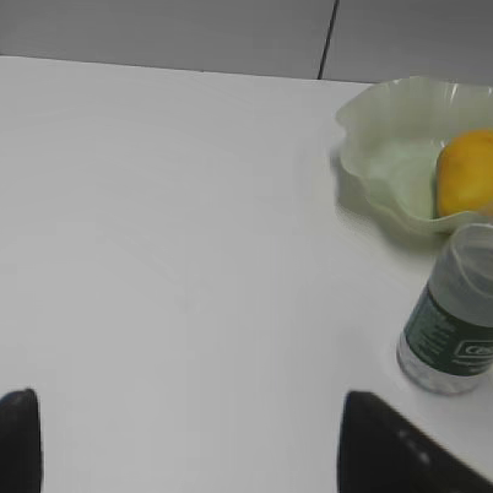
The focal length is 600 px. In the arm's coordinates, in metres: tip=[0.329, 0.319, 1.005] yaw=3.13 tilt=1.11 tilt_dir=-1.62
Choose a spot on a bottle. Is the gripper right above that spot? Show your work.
Bottle: pixel (488, 278)
Spot straight below the gripper: below the image
Offset right in the image: about 0.179 m
Offset up in the image: about 0.170 m
Image right, in the arm's axes = (cos(yaw), sin(yaw)) = (cos(3.13), sin(3.13)) = (-1.000, 0.012)
Image up, in the arm's axes = (-sin(yaw), cos(yaw)) = (-0.012, -1.000)
Move = offset right * image right + offset up * image up = 0.179 * (-1.000, 0.012) + 0.170 * (-0.012, -1.000) = (-0.181, -0.168) m
Target = tip + move = (0.329, 0.319) + (-0.181, -0.168) = (0.148, 0.151) m
Length of the move = sqrt((-0.181)^2 + (-0.168)^2) = 0.247 m
Lined up (within 0.02 m)? 0.247 >= 0.02, so no
